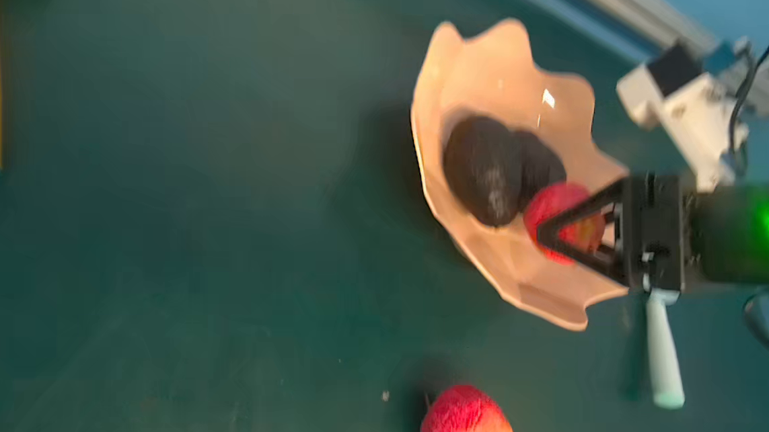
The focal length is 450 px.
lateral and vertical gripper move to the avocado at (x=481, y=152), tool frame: 8.1 centimeters to the right, then 5.5 centimeters down
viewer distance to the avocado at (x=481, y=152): 34.4 centimeters
